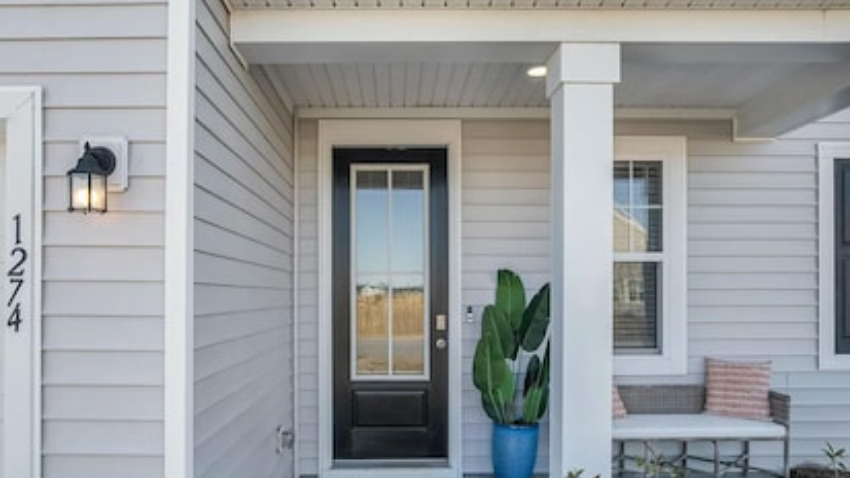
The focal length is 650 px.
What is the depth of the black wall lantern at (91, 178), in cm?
221.1
